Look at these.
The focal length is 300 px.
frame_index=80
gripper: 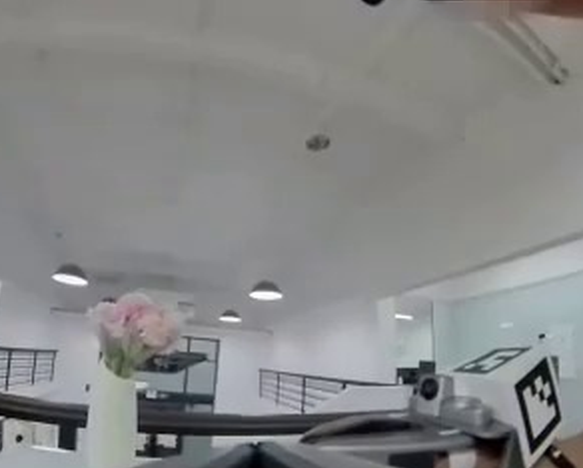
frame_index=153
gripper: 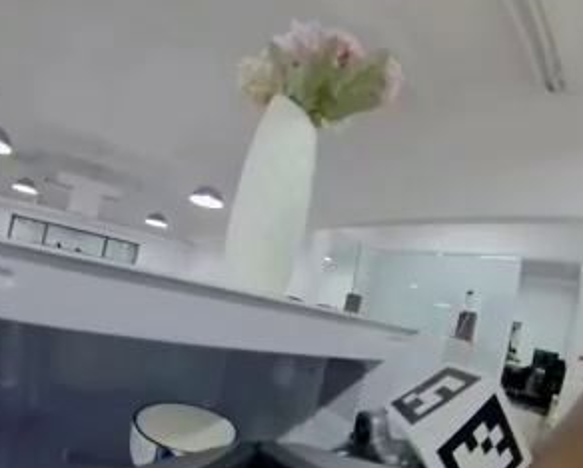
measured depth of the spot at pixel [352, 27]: 2.55 m
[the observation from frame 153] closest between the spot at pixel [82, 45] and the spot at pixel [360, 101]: the spot at pixel [360, 101]
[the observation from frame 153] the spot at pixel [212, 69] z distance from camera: 3.31 m
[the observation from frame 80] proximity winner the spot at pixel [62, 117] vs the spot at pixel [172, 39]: the spot at pixel [172, 39]
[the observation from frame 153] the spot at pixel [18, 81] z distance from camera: 3.17 m
